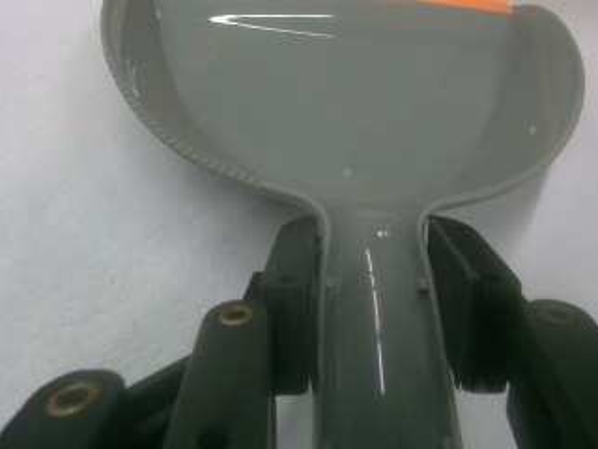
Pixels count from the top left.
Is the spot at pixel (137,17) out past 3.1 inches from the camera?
yes
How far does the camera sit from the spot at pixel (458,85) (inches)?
6.7 inches
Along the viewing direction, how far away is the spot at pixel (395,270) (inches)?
3.6 inches
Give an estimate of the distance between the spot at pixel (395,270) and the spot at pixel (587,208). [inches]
4.8 inches
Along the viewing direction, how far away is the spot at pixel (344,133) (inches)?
6.2 inches
